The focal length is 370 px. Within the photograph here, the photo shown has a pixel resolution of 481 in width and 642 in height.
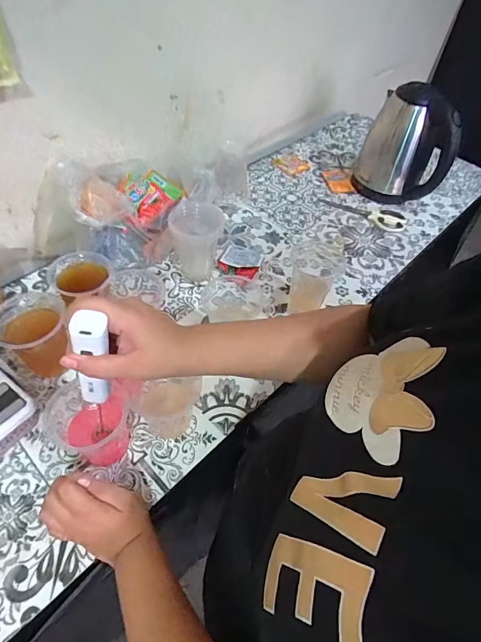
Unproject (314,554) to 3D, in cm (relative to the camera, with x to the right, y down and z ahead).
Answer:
(4.0, 12.7, 20.1)

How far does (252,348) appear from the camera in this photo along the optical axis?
0.373 metres

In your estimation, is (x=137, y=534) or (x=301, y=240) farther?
(x=301, y=240)

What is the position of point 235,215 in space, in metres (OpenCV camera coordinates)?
(-0.012, -0.230, 0.818)

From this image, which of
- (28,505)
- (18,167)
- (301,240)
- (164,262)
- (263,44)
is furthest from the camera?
(263,44)

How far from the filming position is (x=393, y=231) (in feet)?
2.701

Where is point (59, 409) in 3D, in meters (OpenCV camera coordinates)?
(-0.247, 0.121, 0.510)

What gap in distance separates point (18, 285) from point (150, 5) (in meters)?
0.766

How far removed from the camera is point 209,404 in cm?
54.0

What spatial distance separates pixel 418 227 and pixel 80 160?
0.707m

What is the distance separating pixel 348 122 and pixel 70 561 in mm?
1240

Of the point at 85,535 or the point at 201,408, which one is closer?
the point at 85,535

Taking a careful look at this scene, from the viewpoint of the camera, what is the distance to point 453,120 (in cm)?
72.6

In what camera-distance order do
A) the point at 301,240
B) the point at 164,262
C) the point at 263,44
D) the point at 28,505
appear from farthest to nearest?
the point at 263,44 → the point at 301,240 → the point at 164,262 → the point at 28,505

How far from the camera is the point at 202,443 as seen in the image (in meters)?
0.505

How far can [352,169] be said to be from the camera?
3.235ft

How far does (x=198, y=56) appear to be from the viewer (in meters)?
1.064

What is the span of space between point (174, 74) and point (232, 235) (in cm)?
68.9

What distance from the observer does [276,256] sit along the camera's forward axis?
74.1 cm

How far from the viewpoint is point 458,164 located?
3.398ft

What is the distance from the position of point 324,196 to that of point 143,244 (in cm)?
47.8

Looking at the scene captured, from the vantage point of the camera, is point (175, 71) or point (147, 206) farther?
point (175, 71)

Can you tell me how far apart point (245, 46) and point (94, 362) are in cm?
104.1
